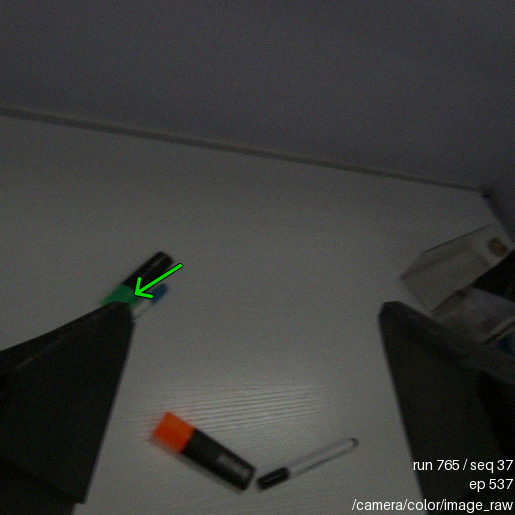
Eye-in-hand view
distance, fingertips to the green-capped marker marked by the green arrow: 35.5 cm
